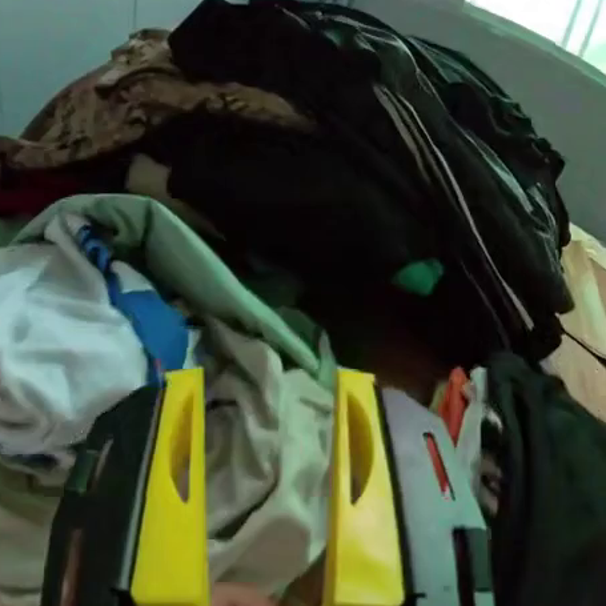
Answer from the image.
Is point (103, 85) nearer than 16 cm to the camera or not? No.
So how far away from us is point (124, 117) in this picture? The scene depth at point (124, 117) is 32.7 cm.
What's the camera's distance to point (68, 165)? The distance between the lens and point (68, 165) is 34.6 cm.
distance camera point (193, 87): Point (193, 87) lies at roughly 33.7 cm from the camera.
